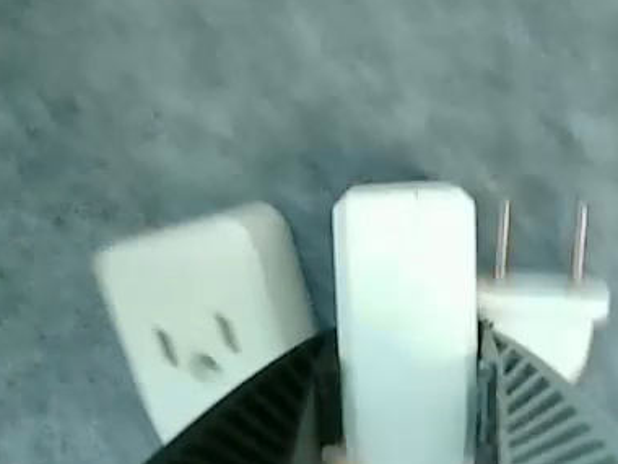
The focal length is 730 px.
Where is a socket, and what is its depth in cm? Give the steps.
Position in the image: (205, 324)
Opposite edges: (124, 348), (301, 282)
Size in the image = √((301 - 124)² + (348 - 282)²) = 189 px
True size ≈ 3.6 cm
Distance from the camera = focal length · true size / size in the image = 730 · 3.6 / 189 = 13.9 cm
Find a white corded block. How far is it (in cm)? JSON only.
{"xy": [402, 271], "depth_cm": 11.8}
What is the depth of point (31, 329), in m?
0.163
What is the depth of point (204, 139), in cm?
14.8
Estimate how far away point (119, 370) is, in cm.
16.3
